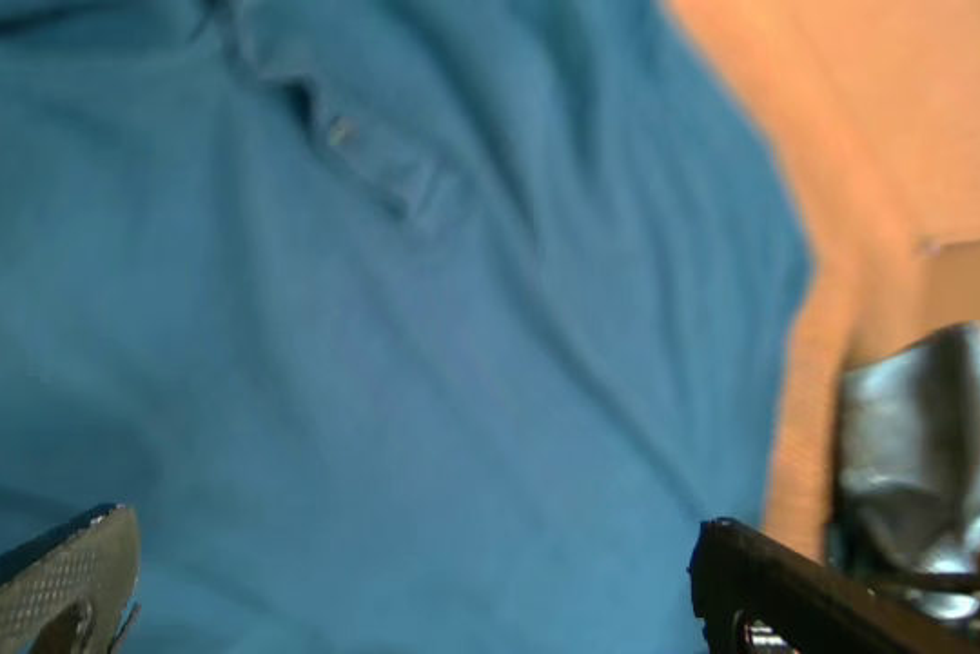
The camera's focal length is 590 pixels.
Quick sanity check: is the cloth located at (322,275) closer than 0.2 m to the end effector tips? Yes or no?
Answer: yes
